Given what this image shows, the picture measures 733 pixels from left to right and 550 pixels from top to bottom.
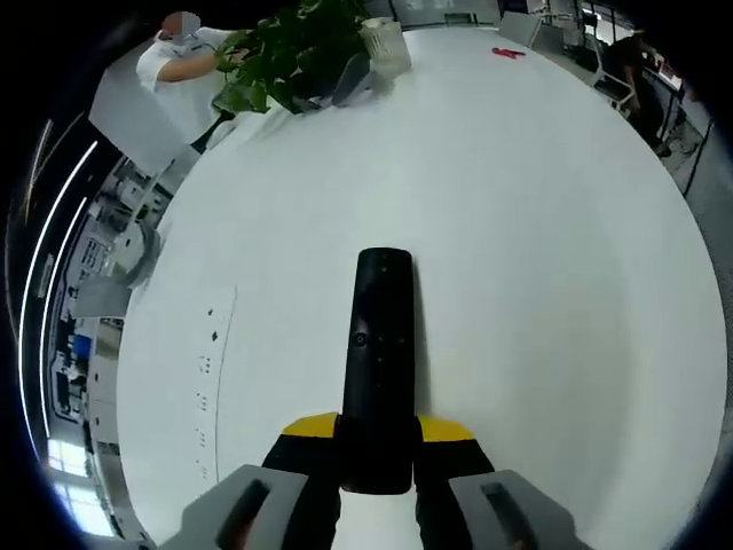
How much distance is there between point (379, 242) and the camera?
195mm

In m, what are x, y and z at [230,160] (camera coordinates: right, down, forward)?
(-0.331, -0.294, 0.405)

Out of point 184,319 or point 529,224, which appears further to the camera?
point 184,319

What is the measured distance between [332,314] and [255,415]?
11.8 cm

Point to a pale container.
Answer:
(386, 44)

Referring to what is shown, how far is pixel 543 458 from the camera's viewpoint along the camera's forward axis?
0.334 ft

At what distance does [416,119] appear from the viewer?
24.9cm

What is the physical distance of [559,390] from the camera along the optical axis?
0.380 feet

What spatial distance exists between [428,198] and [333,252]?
0.096 metres

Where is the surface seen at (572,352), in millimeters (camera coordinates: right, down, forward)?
(129, 40, 121)

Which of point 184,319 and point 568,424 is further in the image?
point 184,319

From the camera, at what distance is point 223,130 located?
0.555 metres

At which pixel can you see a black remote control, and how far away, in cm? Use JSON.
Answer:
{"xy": [379, 348], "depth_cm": 12.6}

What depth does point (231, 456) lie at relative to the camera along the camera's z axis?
0.166 meters

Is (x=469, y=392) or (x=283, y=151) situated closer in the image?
(x=469, y=392)

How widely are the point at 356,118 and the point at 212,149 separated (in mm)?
613

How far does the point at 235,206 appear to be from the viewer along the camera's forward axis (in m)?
0.304

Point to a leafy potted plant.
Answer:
[292, 52]

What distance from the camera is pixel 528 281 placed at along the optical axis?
0.483 feet

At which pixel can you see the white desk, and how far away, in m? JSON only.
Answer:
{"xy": [550, 264], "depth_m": 0.145}
